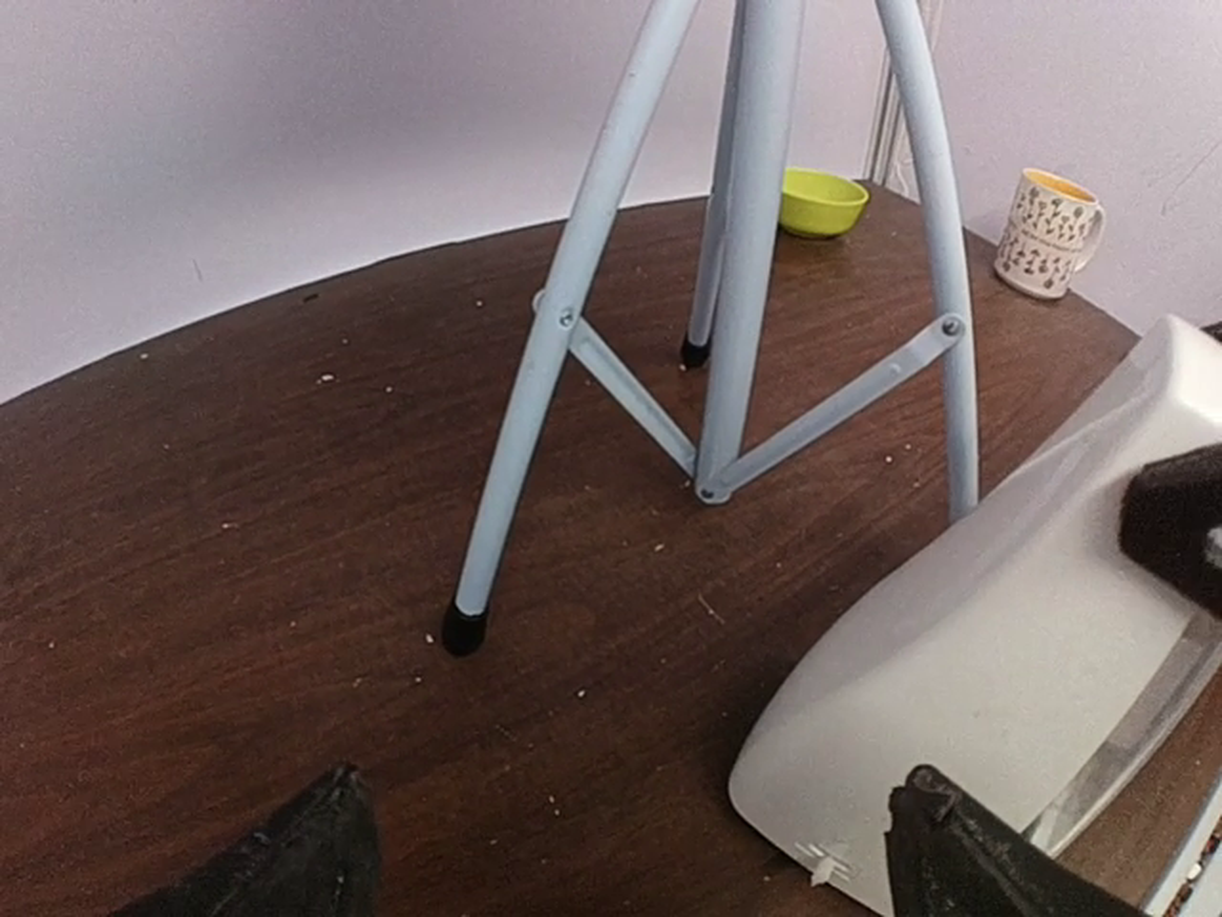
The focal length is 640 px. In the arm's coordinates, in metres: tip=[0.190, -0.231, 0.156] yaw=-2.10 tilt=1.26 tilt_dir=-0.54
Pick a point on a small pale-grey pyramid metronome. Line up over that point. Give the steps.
Small pale-grey pyramid metronome: pixel (974, 631)
Where the gripper would land: below the picture
Error right in the picture ≈ 0.071 m
Error up in the picture ≈ 0.035 m
Picture right, in the arm's axes = (cos(yaw), sin(yaw)) = (cos(-2.10), sin(-2.10)) = (-0.505, -0.863)
Picture up, in the arm's axes = (-sin(yaw), cos(yaw)) = (0.863, -0.505)
Move = error right × picture right + error up × picture up = 0.071 × (-0.505, -0.863) + 0.035 × (0.863, -0.505) = (-0.006, -0.079) m
Target = tip + move = (0.190, -0.231) + (-0.006, -0.079) = (0.184, -0.310) m
Distance to move = √((-0.006)² + (-0.079)²) = 0.079 m
Already lined up (within 0.02 m)? 0.079 ≥ 0.02, so no
